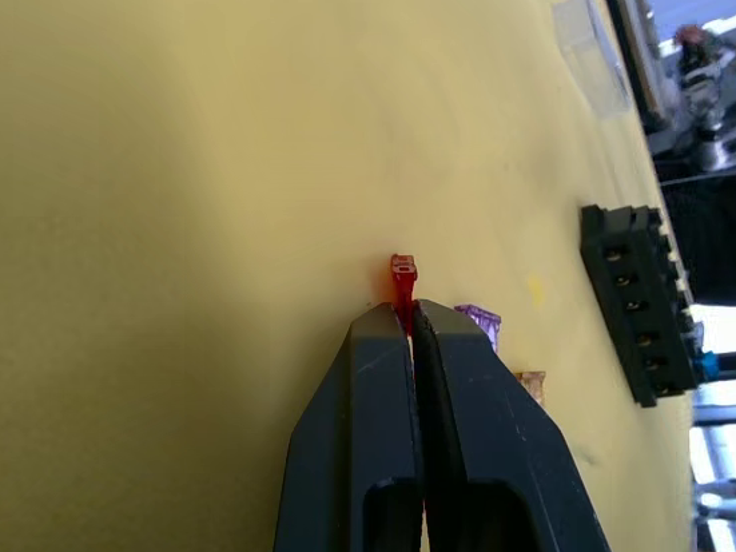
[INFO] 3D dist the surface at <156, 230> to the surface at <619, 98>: 382 mm
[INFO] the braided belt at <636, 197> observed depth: no braided belt in this image
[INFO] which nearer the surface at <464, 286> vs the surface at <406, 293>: the surface at <406, 293>
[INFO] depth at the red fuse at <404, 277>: 108 mm
